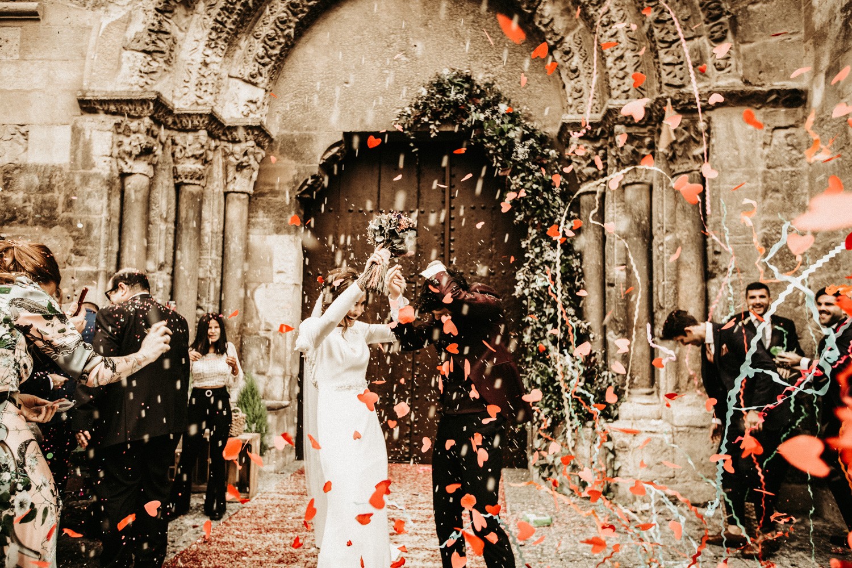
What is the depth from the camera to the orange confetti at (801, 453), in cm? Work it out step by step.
Edge pixels: (780, 444), (829, 472)
Real size across the line of sight ≈ 13.1 cm
Apparent size = √((829 - 780)² + (472 - 444)²) = 56 px
Focal length ≈ 600 px
Distance from the camera = focal length × real size / apparent size = 600 × 13.1 / 56 = 140.4 cm
